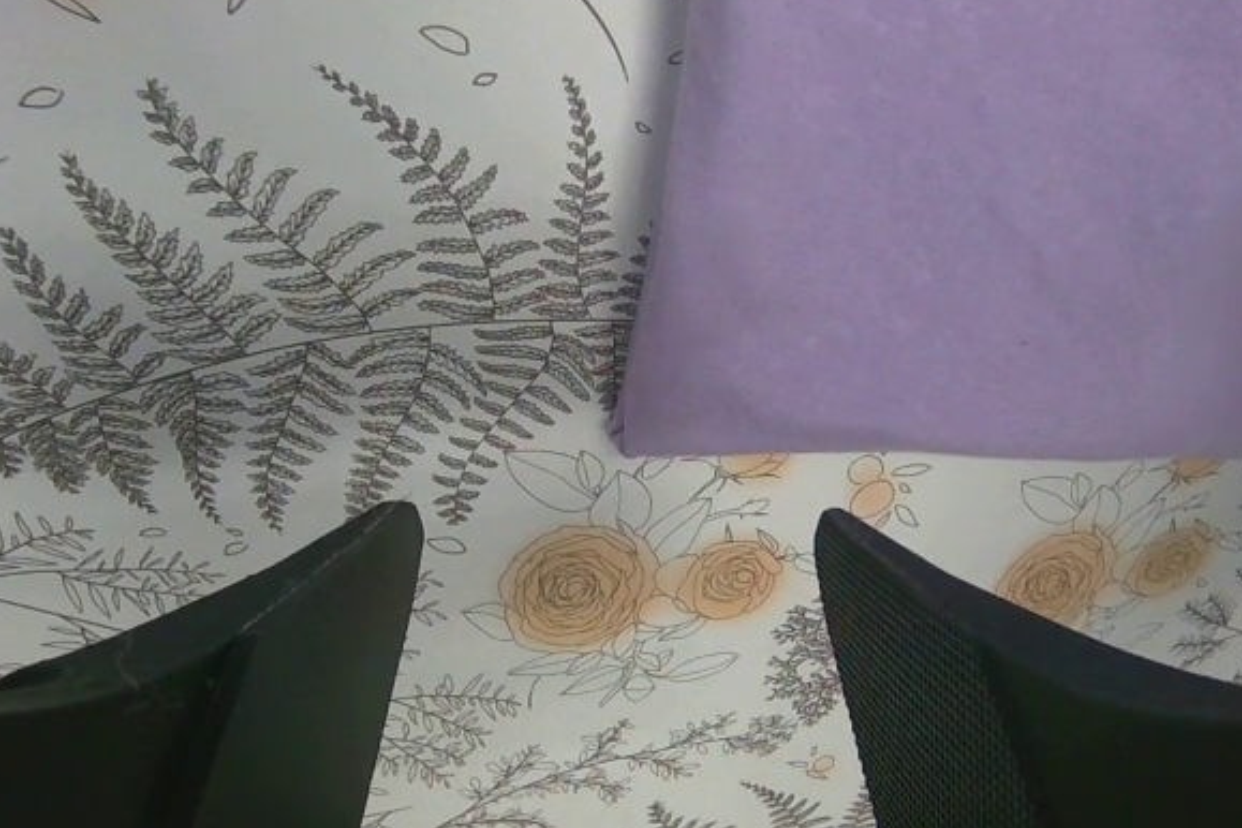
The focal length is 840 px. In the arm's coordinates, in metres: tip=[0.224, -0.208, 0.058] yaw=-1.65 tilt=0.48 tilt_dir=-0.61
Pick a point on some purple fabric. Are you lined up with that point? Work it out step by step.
Purple fabric: at (994, 189)
Going straight down, the gripper lands at: (562, 417)
Offset right in the picture ≈ 0.090 m
Offset up in the picture ≈ 0.048 m
Picture right, in the arm's axes = (cos(yaw), sin(yaw)) = (cos(-1.65), sin(-1.65)) = (-0.079, -0.997)
Picture up, in the arm's axes = (-sin(yaw), cos(yaw)) = (0.997, -0.079)
Move = offset right × picture right + offset up × picture up = 0.090 × (-0.079, -0.997) + 0.048 × (0.997, -0.079) = (0.041, -0.094) m
Goal = tip + move = (0.224, -0.208) + (0.041, -0.094) = (0.265, -0.302) m
Distance to move = √(0.041² + (-0.094)²) = 0.103 m
Lined up (within 0.02 m)? 0.103 ≥ 0.02, so no
